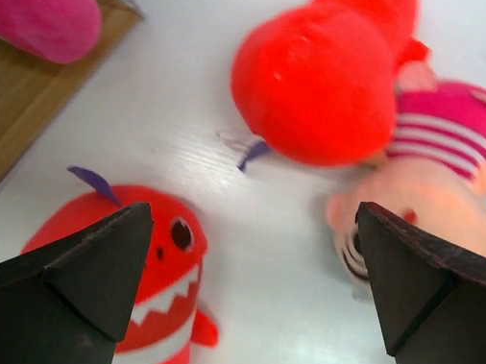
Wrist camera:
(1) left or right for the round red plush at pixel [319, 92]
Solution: Right.
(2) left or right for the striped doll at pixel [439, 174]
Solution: Right.
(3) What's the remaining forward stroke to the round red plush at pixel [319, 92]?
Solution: Roughly 10.2 cm.
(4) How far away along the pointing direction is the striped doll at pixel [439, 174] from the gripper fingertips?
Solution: Roughly 6.8 cm.
